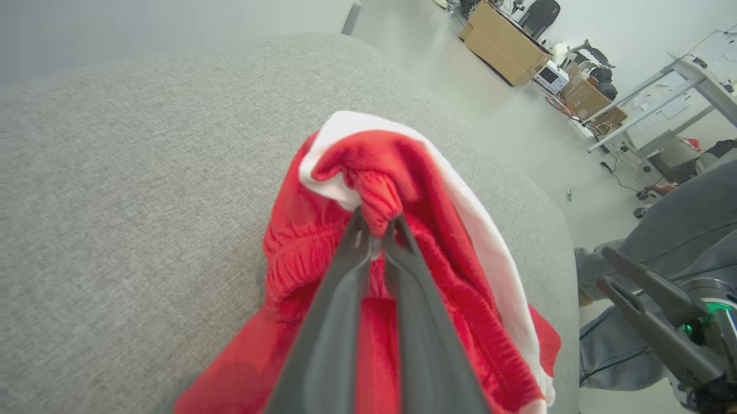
Prompt: Which is farther out, the cushion at (x=144, y=173) or the point at (x=655, y=45)?
Response: the point at (x=655, y=45)

Prompt: What's the distance to the point at (x=564, y=362) from the camera position, in centimetres?
Response: around 24.5 centimetres

Prompt: Give the depth of the point at (x=528, y=279) relative to the camera. (in centimetres)
Response: around 27.7 centimetres

Prompt: What's the camera depth reading for the point at (x=569, y=99), in centimetres?
Response: around 247.0 centimetres

